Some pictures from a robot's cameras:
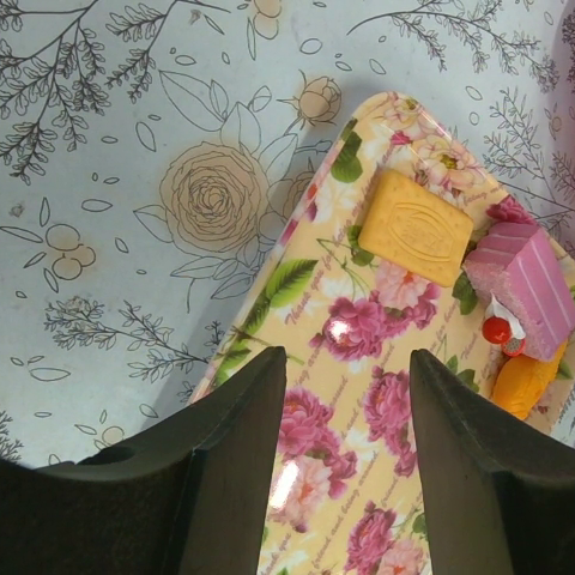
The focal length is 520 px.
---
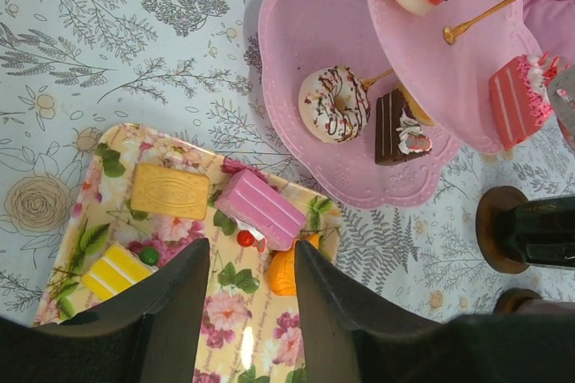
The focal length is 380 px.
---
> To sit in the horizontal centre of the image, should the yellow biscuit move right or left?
right
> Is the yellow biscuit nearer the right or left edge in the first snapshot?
right
